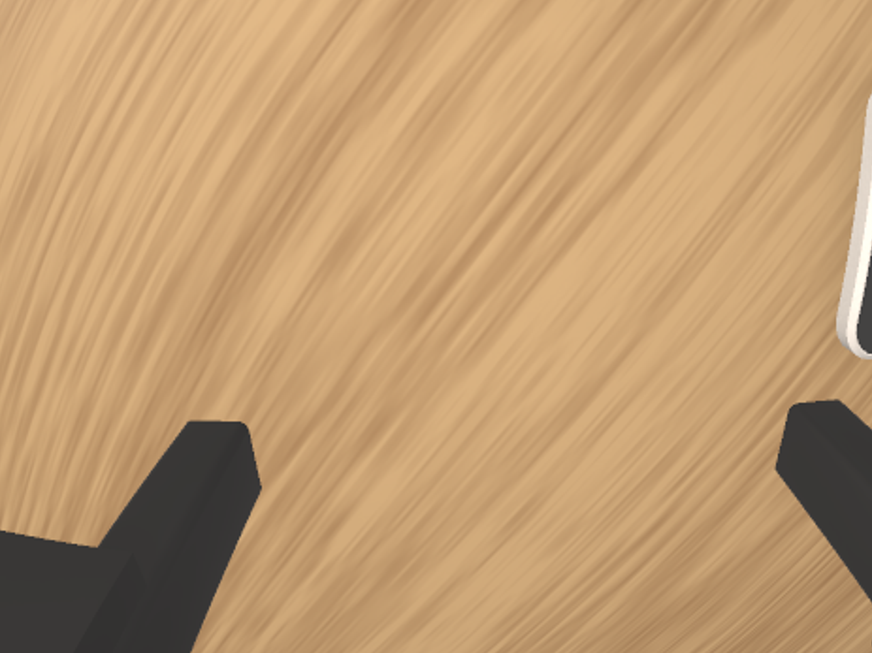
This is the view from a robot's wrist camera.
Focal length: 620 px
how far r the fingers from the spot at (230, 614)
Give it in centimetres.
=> 12.1cm
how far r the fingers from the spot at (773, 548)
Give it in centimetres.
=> 10.7cm
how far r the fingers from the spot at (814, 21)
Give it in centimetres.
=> 11.3cm
